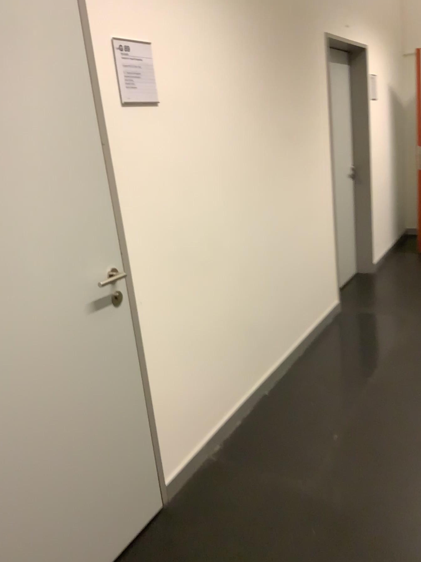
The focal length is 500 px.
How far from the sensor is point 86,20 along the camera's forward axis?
1607 mm

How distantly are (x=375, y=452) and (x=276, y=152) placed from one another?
1.69 m

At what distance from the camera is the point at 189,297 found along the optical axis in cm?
223

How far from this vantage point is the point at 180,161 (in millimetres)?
2107

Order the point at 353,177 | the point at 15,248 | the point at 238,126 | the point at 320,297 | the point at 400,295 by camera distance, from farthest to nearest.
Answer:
the point at 353,177
the point at 400,295
the point at 320,297
the point at 238,126
the point at 15,248

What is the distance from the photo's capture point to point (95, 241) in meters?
1.70

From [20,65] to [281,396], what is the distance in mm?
2081

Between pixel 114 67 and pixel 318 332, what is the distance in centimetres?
240

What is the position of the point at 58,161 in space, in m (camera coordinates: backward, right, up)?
(-1.53, -0.46, 0.36)

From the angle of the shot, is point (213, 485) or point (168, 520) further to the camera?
point (213, 485)

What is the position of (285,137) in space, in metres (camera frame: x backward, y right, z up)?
(-3.02, 0.45, 0.86)

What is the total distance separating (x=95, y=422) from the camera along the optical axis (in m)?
1.73

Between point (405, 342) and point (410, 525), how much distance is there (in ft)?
5.29

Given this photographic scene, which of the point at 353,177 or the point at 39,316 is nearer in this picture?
the point at 39,316

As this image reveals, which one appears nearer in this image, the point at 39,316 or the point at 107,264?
the point at 39,316

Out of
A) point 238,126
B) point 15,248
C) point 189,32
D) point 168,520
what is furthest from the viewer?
point 238,126

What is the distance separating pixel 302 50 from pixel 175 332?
6.94 feet

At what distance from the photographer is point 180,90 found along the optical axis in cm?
208

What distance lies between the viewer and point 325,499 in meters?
1.98

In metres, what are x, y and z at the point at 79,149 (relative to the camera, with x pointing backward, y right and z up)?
(-1.61, -0.42, 0.42)

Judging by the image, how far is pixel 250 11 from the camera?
258cm

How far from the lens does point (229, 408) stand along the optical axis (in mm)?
2625

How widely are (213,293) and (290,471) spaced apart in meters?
0.86
